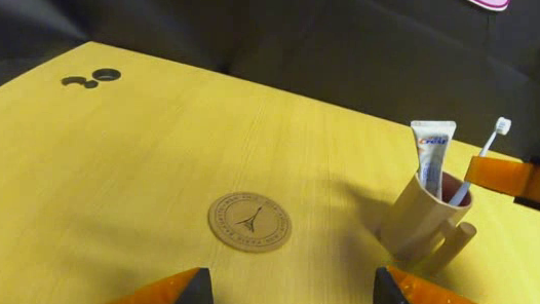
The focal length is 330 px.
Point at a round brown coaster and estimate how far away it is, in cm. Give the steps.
Pixel: (248, 221)
Edges: (208, 222), (291, 222)
Apparent size = 291 - 208 = 83 px
Actual size ~ 8.7 cm
Distance from the camera = focal length * actual size / apparent size = 330 * 8.7 / 83 = 34.6 cm
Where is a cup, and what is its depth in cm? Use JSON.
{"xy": [423, 219], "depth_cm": 30.7}
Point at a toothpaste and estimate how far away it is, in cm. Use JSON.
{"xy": [434, 150], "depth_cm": 31.7}
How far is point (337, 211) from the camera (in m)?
0.383
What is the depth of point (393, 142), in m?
0.586
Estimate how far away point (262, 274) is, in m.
0.274
